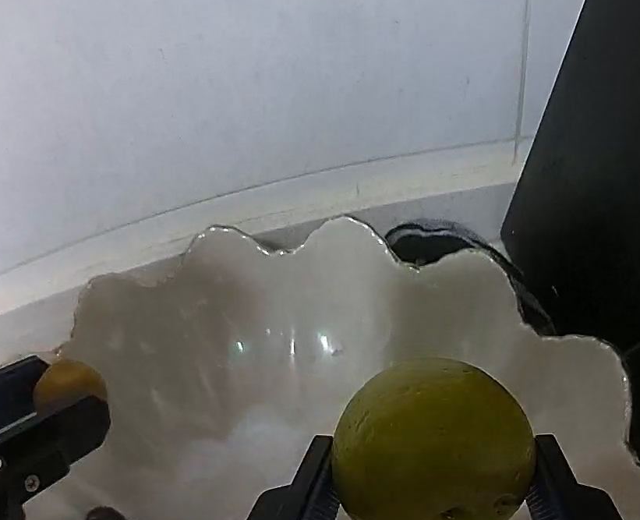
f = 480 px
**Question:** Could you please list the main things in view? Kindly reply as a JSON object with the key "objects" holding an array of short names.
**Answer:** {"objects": ["large yellow-green round fruit", "small orange-tan round object", "cream dish with scalloped edge", "black gripper fingers at the bottom centre", "black gripper at the left", "white tiled wall", "large black object at the right"]}

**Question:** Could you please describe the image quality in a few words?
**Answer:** Slightly soft and grainy

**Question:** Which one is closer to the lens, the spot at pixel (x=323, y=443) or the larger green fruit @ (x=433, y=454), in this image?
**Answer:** the larger green fruit @ (x=433, y=454)

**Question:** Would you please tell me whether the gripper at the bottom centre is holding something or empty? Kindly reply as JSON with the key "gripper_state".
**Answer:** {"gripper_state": "holding something"}

